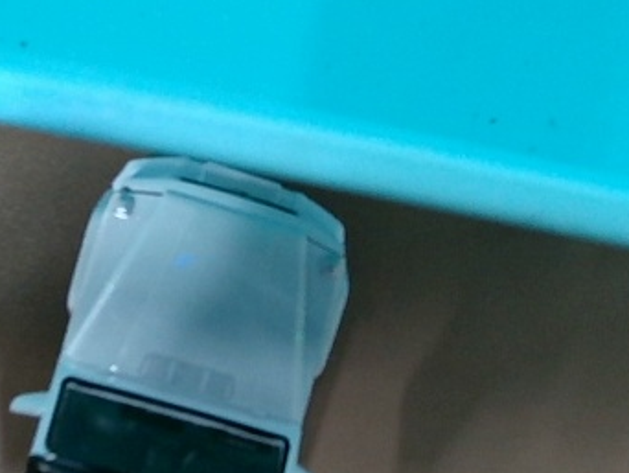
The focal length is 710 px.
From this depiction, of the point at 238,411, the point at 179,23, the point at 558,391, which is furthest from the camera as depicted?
the point at 558,391

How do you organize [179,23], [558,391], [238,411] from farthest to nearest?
[558,391] > [179,23] > [238,411]

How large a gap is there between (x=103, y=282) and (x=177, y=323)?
16 mm

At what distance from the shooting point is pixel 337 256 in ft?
0.454

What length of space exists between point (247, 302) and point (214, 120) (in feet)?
0.143

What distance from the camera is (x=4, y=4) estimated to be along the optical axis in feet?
0.469

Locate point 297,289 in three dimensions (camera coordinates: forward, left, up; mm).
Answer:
(133, 4, -10)

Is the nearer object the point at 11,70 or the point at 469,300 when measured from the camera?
the point at 11,70

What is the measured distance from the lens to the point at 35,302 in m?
0.152

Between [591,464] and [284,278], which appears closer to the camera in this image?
[284,278]

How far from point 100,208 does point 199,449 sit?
0.156 feet

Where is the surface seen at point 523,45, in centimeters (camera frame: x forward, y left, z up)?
(16.0, -4.4, 4.1)

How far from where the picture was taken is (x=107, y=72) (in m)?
0.148

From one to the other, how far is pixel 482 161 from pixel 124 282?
8.2 cm

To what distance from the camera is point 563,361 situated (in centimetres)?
16.9

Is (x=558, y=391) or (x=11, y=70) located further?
(x=558, y=391)

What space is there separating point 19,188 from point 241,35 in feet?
0.191

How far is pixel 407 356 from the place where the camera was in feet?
0.539

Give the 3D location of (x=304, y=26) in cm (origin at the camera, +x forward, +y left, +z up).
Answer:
(15.3, 0.3, 4.5)

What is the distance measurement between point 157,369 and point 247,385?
1.7 cm

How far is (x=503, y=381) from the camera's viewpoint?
0.168 meters

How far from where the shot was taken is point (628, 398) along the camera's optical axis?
0.564 feet

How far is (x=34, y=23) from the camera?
0.144 metres
